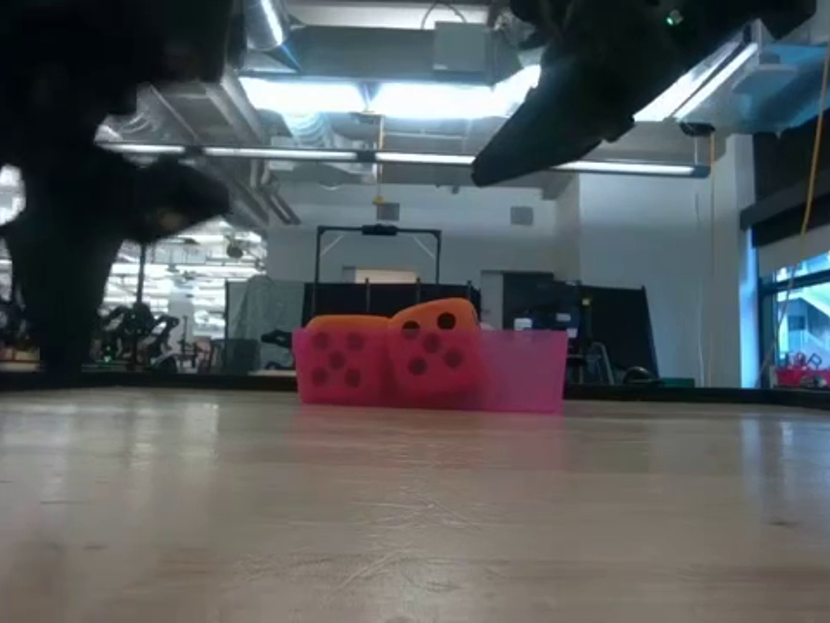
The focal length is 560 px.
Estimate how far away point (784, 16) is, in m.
0.338
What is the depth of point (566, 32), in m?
0.356
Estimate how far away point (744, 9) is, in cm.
32.2
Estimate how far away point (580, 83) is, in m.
0.294
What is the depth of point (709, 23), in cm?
32.0
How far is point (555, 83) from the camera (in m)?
0.310
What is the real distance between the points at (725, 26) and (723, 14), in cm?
0.8
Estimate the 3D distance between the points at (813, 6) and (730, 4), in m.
0.050
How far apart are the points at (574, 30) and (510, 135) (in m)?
0.089
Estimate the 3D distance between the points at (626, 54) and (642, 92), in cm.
1.9
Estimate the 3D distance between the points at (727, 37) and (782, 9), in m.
0.038
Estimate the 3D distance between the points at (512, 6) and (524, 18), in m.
0.013
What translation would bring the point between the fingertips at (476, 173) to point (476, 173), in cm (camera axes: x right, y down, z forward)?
0.2, -0.6, 2.3
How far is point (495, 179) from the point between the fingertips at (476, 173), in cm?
2.7
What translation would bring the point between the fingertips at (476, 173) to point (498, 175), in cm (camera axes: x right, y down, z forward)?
1.7, -0.4, 2.2
